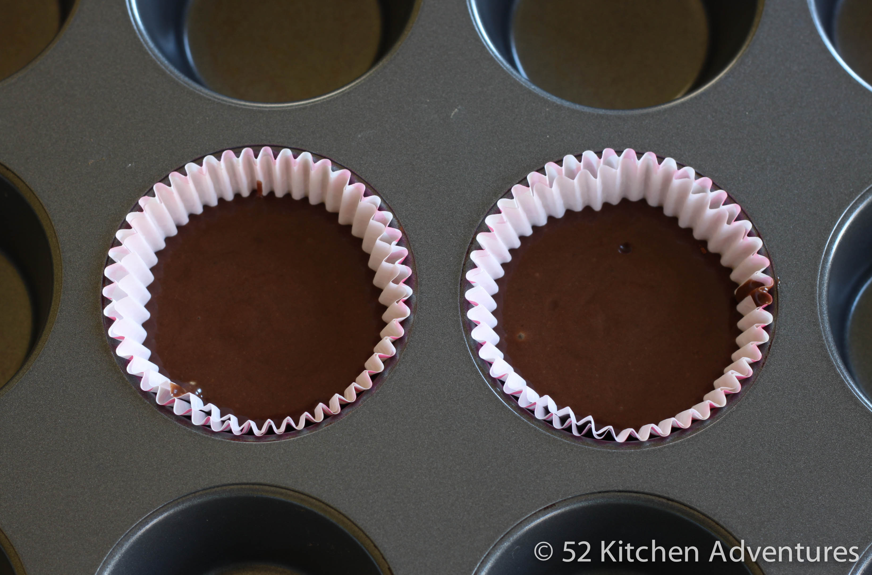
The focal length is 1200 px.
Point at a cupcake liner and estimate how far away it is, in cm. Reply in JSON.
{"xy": [228, 187], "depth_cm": 27.7}
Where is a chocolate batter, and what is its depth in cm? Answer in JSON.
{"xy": [617, 315], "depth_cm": 27.7}
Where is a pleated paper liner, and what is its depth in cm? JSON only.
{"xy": [593, 194], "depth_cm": 27.6}
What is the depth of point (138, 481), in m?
0.257
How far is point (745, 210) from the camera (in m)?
0.270
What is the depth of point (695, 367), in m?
0.272
